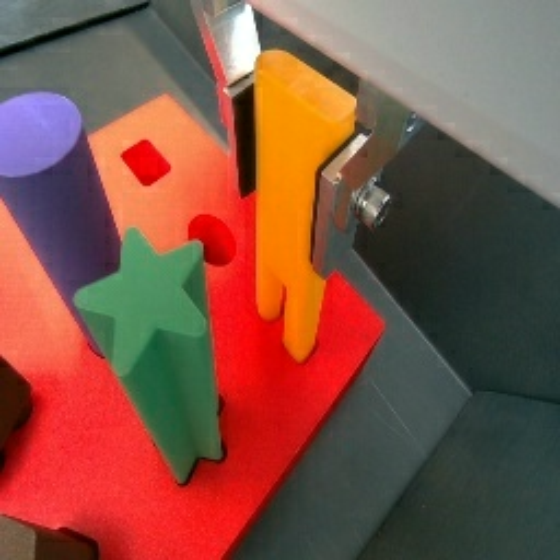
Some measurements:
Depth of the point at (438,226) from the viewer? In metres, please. 0.243 metres
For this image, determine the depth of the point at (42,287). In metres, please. 0.202 metres
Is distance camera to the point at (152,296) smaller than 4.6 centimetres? nope
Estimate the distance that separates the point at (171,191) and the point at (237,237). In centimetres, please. 5.6 centimetres
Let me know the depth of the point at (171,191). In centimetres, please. 24.5 centimetres
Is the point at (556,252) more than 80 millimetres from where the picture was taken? yep
